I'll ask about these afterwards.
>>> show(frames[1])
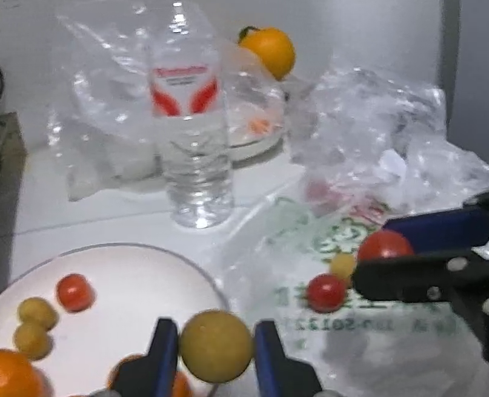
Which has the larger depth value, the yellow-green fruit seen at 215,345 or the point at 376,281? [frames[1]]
Checking the yellow-green fruit seen at 215,345 against the point at 376,281, the farther from the camera turns out to be the point at 376,281.
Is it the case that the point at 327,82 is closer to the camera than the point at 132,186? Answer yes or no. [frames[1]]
Yes.
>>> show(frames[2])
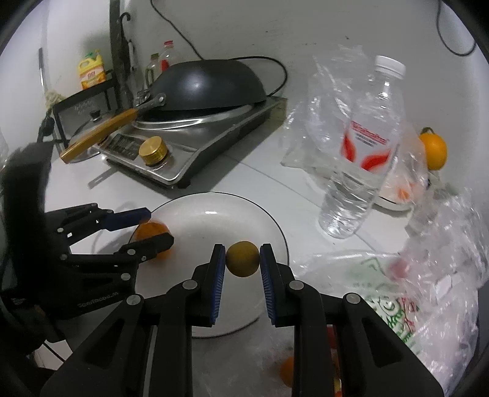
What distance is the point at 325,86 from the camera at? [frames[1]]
The camera depth at the point at 325,86 is 0.332 m.
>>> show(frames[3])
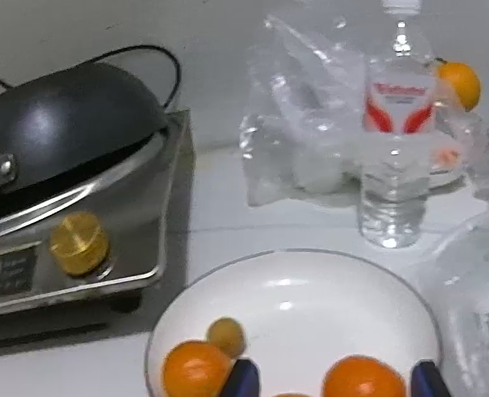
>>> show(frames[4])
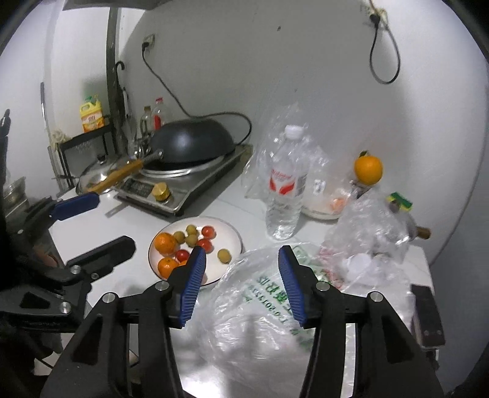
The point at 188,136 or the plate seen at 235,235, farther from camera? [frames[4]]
Ranking the point at 188,136 and the plate seen at 235,235 by depth, the farther comes out as the point at 188,136.
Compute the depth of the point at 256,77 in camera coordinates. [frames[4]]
The point at 256,77 appears at a camera distance of 0.559 m.
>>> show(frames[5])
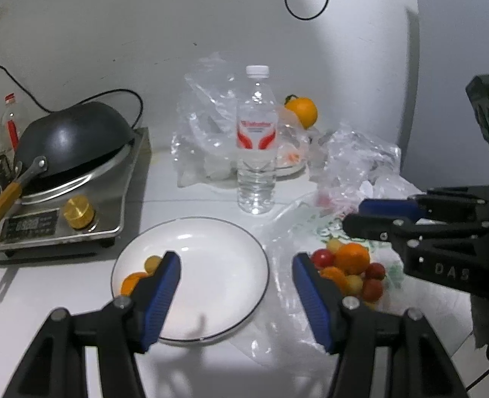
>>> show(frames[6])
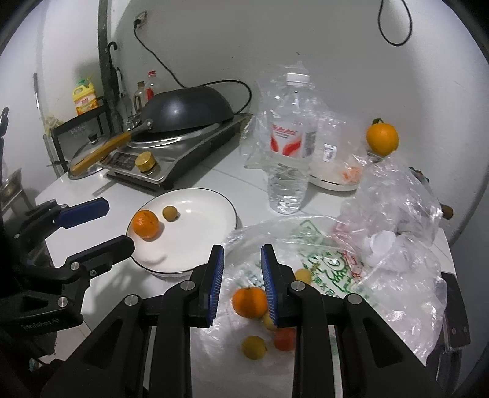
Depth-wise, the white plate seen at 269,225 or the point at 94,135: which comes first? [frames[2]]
Between the white plate seen at 269,225 and the point at 94,135, the one that comes first in depth is the white plate seen at 269,225.
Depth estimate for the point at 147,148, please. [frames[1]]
The estimated depth of the point at 147,148 from the camera is 0.385 m.
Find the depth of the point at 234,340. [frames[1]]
Along the camera's viewing axis, the point at 234,340 is 0.109 m out.
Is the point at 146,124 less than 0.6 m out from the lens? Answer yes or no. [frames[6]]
Yes.
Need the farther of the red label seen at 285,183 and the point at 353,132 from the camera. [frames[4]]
Of the pair the red label seen at 285,183 and the point at 353,132, the one farther out is the point at 353,132.
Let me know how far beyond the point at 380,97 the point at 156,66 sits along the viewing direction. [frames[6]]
The front-to-back separation from the point at 380,97 back to the point at 156,66 is 0.257 m.
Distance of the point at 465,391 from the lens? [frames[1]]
The estimated depth of the point at 465,391 from the camera is 0.179 m.
